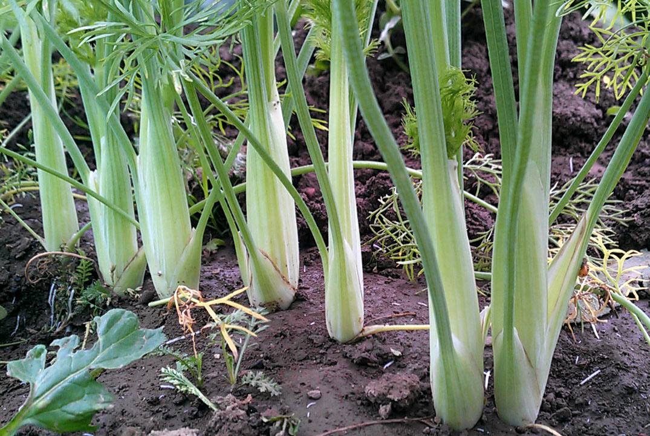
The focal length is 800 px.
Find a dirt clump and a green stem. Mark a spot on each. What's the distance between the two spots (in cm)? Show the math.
Dirt clump: at (393, 392), depth ≈ 59.4 cm
Green stem: at (267, 161), depth ≈ 64.1 cm
Gap in the image plane ≈ 20.0 cm
Depth gap = 64.1 - 59.4 = 4.7 cm
Total distance = √(gap in the image plane² + depth gap²) = √(20.0² + 4.7²) = 20.5 cm
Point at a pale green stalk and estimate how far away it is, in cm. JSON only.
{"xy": [346, 208], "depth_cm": 70.4}
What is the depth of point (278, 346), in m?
0.687
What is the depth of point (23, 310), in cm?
83.0
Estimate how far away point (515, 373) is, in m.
0.569
